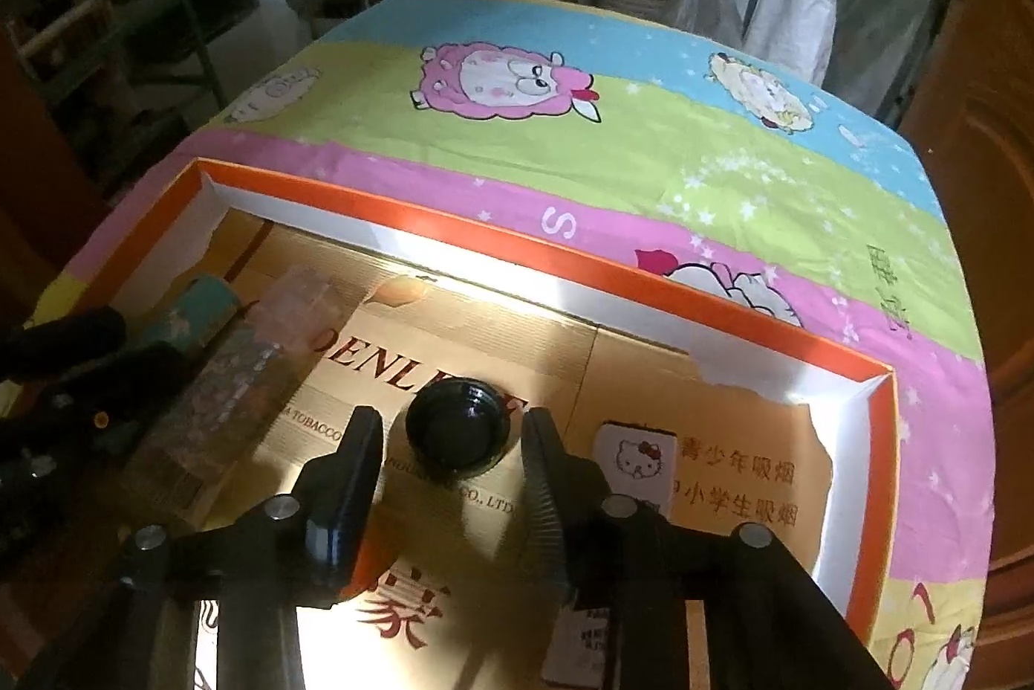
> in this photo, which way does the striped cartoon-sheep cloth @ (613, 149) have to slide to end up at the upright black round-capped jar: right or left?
left
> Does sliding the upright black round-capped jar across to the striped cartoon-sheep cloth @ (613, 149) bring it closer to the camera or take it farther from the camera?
farther
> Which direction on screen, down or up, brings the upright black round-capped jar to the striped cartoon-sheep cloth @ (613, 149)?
up
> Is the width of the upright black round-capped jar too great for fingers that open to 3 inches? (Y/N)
N
